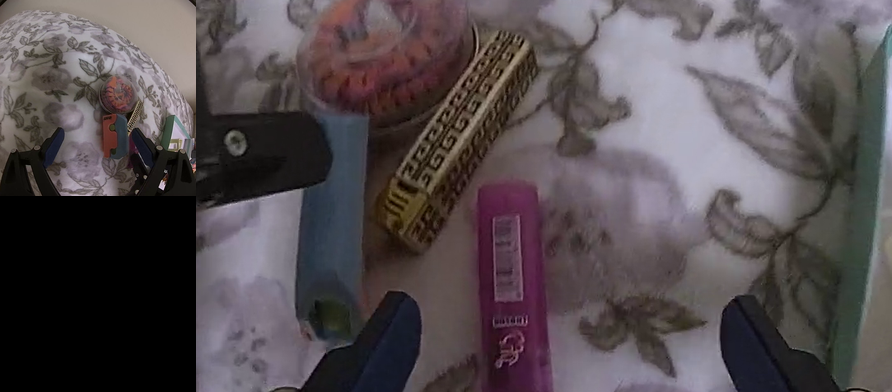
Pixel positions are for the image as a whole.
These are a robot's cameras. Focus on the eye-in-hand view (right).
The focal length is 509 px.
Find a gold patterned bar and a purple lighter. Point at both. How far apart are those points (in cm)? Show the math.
Gold patterned bar: pixel (459, 152), depth: about 15.7 cm
Purple lighter: pixel (514, 317), depth: about 13.7 cm
Gap in the image plane: about 5.0 cm
Depth gap = 15.7 - 13.7 = 2.0 cm
Total distance = sqrt(gap in the image plane^2 + depth gap^2) = sqrt(5.0^2 + 2.0^2) = 5.4 cm
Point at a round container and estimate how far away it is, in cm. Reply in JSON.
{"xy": [385, 53], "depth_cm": 17.4}
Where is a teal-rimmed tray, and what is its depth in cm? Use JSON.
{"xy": [862, 209], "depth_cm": 13.5}
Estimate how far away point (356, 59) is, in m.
0.172
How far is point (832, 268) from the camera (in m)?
0.143
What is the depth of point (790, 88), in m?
0.176
